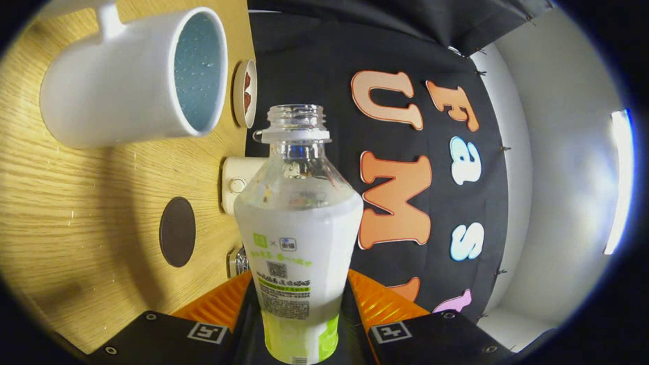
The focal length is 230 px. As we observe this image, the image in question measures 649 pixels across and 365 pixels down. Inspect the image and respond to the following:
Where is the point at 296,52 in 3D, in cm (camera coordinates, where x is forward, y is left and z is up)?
(76.1, 9.8, 59.2)

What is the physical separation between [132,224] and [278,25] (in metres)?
1.04

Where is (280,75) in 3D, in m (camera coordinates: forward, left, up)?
(0.732, 0.152, 0.448)

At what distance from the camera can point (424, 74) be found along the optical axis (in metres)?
0.93

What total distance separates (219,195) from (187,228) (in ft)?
0.50

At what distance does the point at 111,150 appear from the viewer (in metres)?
0.10

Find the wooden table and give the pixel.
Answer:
[60, 209]

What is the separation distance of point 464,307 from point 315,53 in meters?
1.53

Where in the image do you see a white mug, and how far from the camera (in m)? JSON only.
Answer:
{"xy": [129, 84], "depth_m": 0.044}

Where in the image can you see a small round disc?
(245,93)

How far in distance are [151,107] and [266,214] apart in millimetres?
59

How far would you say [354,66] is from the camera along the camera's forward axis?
0.81m

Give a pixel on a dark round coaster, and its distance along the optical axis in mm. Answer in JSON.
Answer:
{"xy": [177, 232], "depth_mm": 198}

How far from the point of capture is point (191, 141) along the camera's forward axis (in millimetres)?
232

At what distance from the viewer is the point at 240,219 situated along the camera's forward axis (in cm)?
8.8

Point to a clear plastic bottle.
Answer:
(297, 230)

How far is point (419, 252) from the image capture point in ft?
2.47

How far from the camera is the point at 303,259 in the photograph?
87 millimetres

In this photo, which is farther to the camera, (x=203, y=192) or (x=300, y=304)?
(x=203, y=192)

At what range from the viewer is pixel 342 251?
9.4 centimetres

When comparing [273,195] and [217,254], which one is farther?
[217,254]

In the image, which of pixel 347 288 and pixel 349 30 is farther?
pixel 349 30
